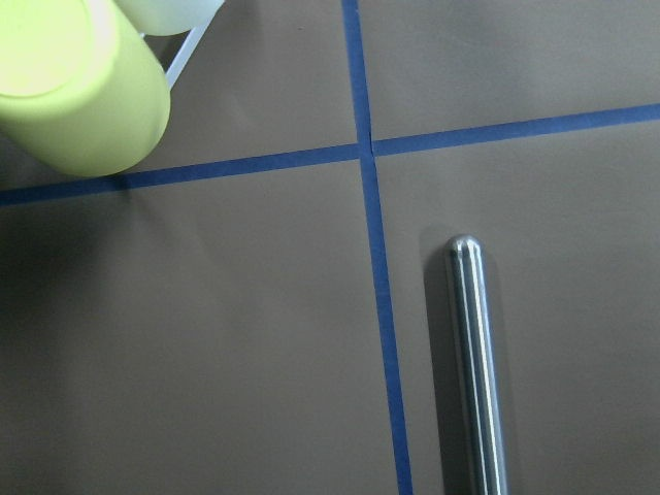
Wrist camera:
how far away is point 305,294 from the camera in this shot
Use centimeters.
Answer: roughly 31.1 cm
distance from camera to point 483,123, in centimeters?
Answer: roughly 29.7 cm
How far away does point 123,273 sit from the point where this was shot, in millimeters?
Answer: roughly 312 mm
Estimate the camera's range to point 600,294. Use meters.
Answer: roughly 0.306 m
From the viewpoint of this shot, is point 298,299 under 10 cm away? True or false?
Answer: false
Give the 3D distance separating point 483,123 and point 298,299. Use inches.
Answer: roughly 6.3 in
